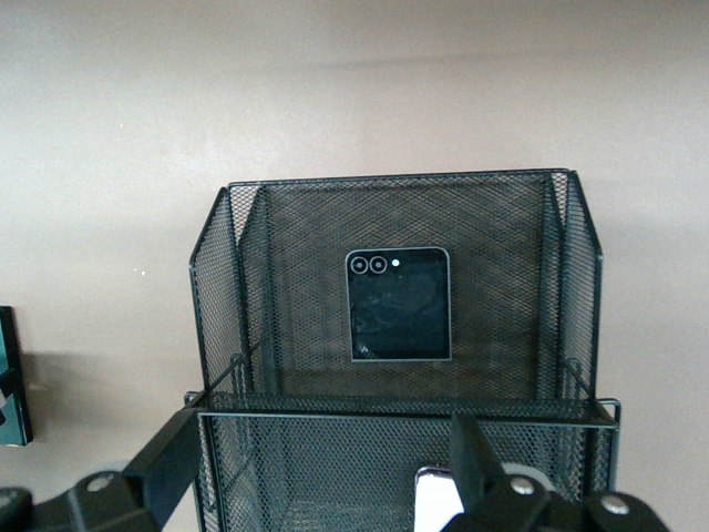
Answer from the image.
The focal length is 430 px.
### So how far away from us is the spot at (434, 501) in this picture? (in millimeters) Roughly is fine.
About 258mm.

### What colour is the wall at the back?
The wall is a pale beige-grey.

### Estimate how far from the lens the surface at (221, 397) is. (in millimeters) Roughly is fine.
About 271mm.

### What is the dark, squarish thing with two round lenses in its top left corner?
It looks like a compact phone, possibly a folded flip phone.

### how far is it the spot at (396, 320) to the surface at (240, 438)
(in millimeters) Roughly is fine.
About 151mm.

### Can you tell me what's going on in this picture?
A gripper's dark fingers reach toward a black wire mesh basket with two tiers, each holding a phone-like device, in front of a plain pale wall.

